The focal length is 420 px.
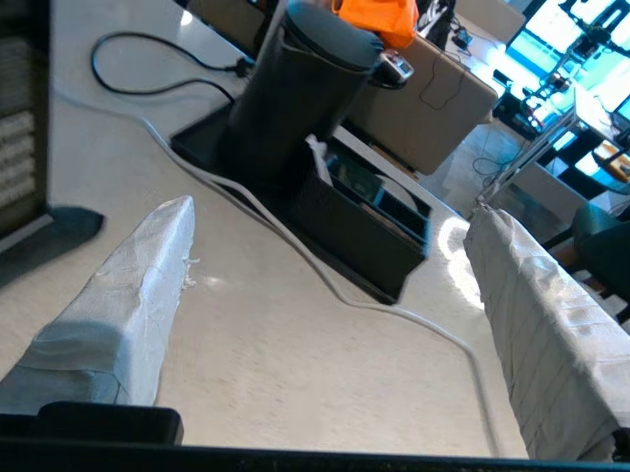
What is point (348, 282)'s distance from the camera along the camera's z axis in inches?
20.89

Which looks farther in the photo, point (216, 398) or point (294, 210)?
point (294, 210)

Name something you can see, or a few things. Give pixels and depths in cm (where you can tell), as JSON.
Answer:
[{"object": "black tray", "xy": [352, 251], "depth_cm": 51.2}, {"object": "white cable", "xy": [328, 275]}]

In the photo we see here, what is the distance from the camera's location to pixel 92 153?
0.491 meters

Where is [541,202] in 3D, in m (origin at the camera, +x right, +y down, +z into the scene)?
(1.171, -0.174, 2.268)

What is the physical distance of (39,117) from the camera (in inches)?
10.50

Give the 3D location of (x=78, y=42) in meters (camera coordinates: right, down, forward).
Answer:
(-0.354, -0.290, 0.610)

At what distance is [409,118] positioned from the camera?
196.9 cm

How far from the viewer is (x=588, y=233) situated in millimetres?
1564

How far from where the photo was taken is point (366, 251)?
0.504 m

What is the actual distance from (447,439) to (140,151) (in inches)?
19.37

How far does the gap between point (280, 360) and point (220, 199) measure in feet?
0.718

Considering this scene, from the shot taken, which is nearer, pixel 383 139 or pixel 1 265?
pixel 1 265

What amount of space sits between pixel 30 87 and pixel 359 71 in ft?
1.031

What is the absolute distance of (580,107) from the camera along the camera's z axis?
2.046 meters

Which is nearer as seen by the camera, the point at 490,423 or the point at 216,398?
the point at 216,398

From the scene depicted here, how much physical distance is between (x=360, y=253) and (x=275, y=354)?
157mm

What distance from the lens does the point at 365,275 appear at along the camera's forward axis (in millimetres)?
523
